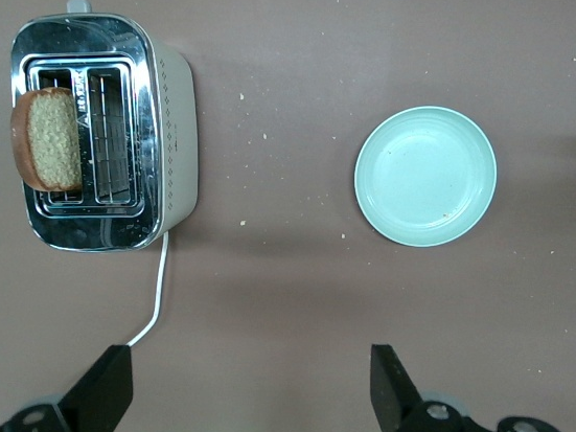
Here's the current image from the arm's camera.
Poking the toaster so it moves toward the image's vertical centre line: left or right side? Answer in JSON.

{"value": "left"}

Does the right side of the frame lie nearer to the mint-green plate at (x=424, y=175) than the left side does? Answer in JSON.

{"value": "yes"}

